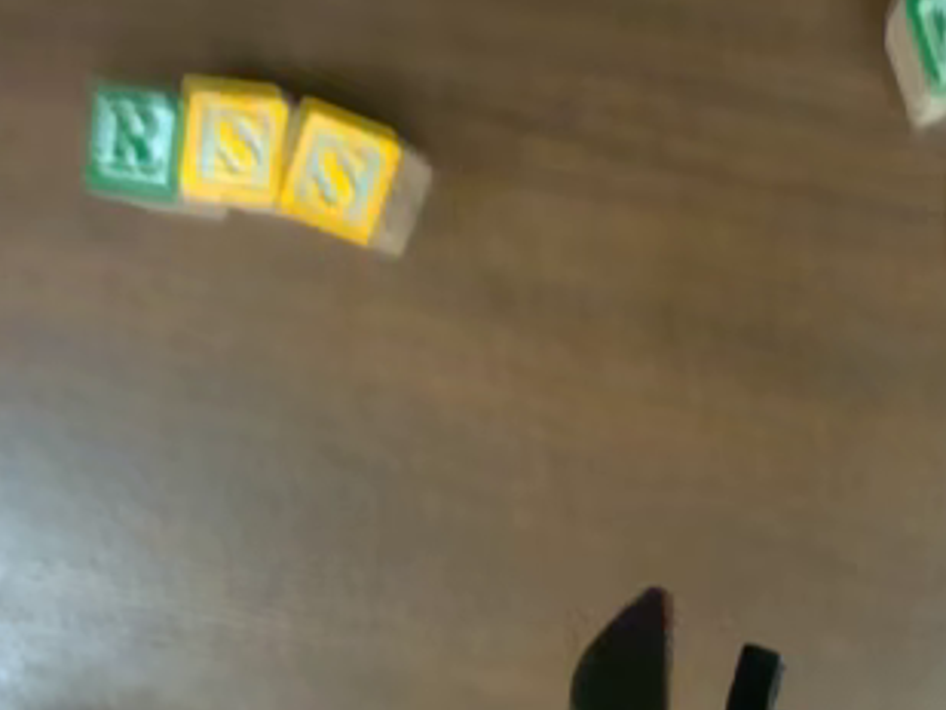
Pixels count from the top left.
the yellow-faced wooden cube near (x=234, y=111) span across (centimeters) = 3.0
